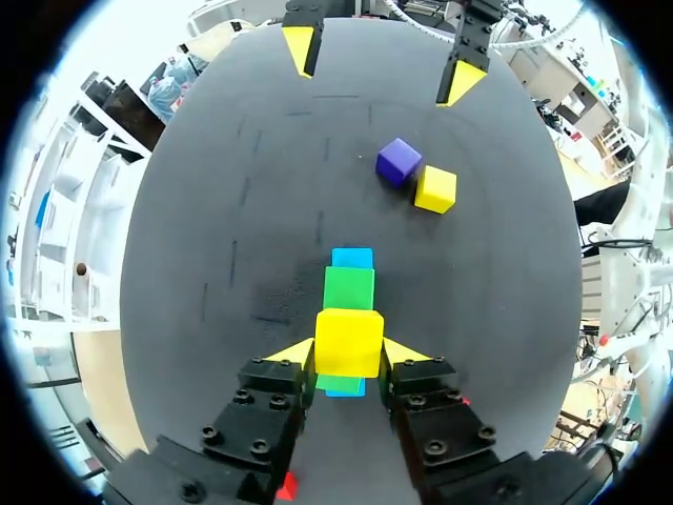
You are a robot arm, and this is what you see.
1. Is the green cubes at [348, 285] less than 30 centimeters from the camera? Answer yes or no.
yes
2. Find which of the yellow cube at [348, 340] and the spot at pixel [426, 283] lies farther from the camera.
the spot at pixel [426, 283]
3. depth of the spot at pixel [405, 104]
22.7 centimeters
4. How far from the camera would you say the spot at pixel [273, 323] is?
18.7 centimeters
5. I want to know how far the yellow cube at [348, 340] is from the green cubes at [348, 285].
4.1 centimeters
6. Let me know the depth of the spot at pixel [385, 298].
18.9 centimeters
